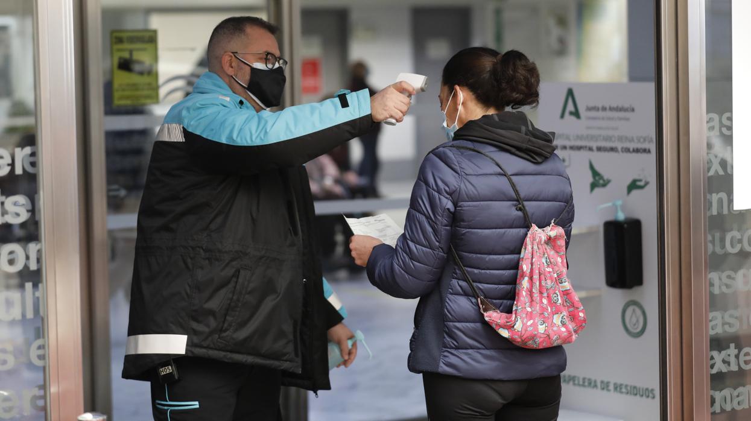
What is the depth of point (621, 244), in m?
7.945
